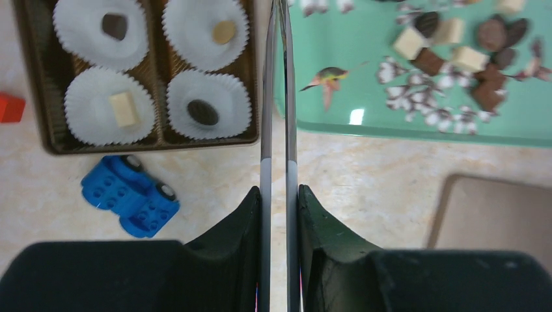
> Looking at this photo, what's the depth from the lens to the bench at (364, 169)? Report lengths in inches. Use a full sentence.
The camera sees the bench at (364, 169) at a depth of 13.9 in.
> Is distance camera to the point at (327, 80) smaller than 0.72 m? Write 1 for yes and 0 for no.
1
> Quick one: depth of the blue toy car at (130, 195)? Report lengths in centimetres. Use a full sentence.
The depth of the blue toy car at (130, 195) is 28.6 cm.
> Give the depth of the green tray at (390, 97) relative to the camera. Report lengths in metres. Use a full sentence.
From the lens, the green tray at (390, 97) is about 0.339 m away.
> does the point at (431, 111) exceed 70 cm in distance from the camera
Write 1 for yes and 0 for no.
0
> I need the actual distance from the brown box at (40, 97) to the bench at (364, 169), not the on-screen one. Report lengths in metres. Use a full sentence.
distance from the brown box at (40, 97) to the bench at (364, 169) is roughly 0.343 m
